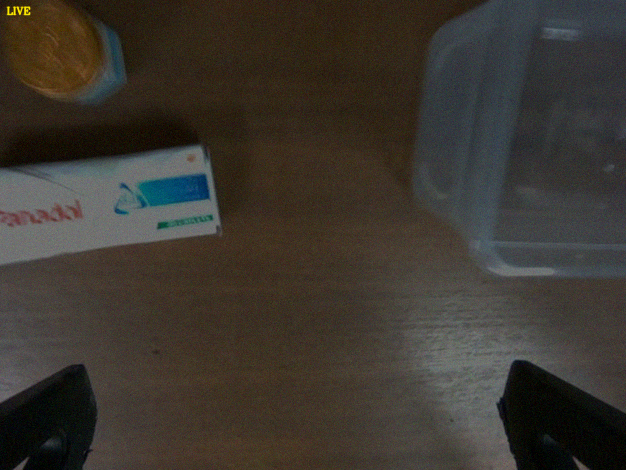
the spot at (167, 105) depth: 0.237m
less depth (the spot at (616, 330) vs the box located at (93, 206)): the box located at (93, 206)
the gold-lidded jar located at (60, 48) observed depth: 0.175m
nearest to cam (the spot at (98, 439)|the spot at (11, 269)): the spot at (11, 269)
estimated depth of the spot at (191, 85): 0.236m
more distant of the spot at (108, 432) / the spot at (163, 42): the spot at (108, 432)
